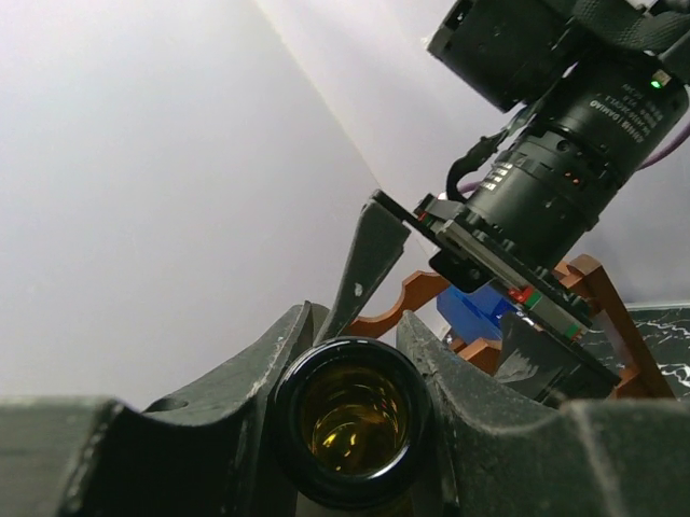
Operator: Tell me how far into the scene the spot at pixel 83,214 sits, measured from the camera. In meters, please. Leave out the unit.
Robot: 0.649
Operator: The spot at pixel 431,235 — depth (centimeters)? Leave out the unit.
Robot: 24.2
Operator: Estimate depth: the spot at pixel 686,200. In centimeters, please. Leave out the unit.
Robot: 55.8
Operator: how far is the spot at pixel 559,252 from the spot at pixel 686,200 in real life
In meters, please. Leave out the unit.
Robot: 0.475
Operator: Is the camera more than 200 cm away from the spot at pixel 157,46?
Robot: no
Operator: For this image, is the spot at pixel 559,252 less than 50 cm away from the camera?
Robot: yes
